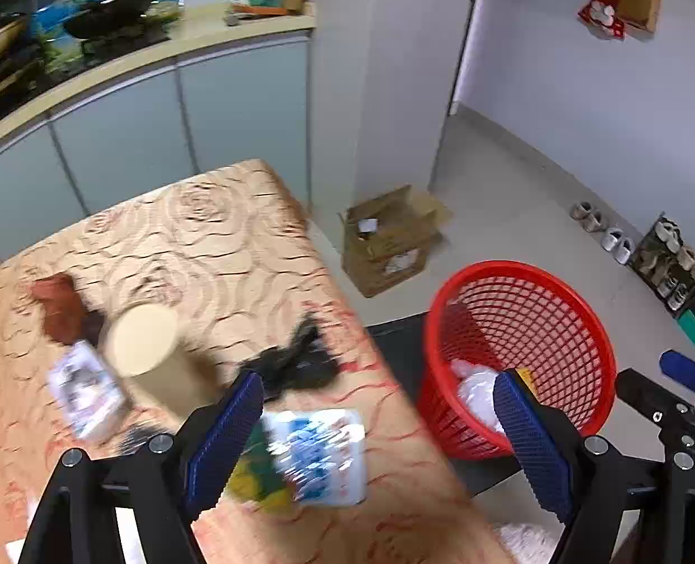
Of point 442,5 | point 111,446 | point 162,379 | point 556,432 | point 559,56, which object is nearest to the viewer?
point 556,432

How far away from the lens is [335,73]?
0.792 meters

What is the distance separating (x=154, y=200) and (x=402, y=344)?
38.4 cm

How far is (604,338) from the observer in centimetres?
28.2

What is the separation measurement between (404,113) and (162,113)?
2.136 ft

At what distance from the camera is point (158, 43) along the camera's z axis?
62.8 cm

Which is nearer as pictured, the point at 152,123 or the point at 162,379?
the point at 162,379

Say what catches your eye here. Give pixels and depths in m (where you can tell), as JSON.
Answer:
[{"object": "paper cup", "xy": [147, 345], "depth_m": 0.170}, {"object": "brown wrapper", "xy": [60, 306]}, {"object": "blue-white wrapper", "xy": [321, 451], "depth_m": 0.212}, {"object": "white packet", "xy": [85, 390]}, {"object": "table", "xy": [209, 228], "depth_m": 0.345}, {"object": "cardboard box", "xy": [388, 239], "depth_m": 0.982}]

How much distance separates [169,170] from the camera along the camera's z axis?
86.2 cm

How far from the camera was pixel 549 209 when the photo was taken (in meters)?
1.505

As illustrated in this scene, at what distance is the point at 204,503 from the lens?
6.5 centimetres

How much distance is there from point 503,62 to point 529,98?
284mm

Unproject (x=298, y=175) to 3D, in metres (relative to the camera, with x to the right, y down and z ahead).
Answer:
(-0.175, -0.374, 1.169)

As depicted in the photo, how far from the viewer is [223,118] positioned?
85.1cm

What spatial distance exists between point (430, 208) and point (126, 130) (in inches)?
36.45

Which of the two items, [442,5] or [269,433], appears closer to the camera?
[269,433]

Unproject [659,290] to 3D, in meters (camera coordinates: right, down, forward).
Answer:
(1.477, 0.037, 1.140)

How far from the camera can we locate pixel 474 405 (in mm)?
360
